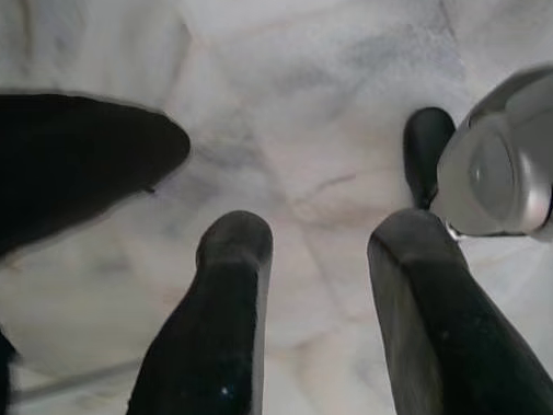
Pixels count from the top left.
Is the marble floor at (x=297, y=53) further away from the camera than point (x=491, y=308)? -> Yes
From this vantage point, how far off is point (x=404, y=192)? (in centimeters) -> 56.5 cm
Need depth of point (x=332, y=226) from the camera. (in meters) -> 0.591 m
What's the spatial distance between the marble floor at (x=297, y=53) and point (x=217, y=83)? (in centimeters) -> 10.9 cm
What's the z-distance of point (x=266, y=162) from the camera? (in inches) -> 23.1 in
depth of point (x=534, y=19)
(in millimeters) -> 504 mm
